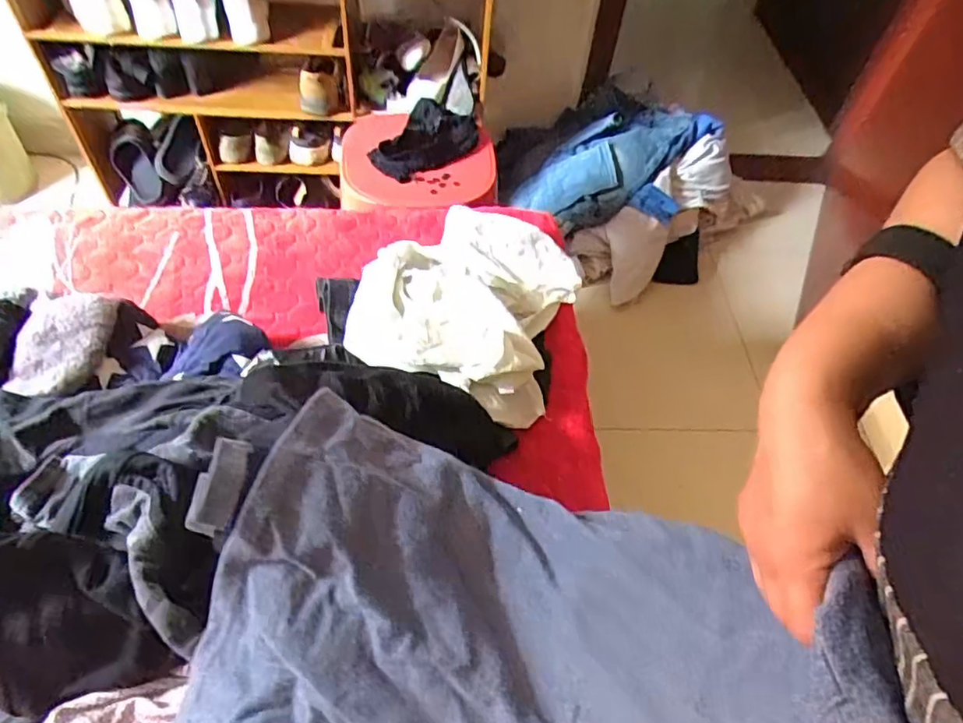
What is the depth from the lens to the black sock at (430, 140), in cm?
115.8
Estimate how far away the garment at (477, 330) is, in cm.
87.7
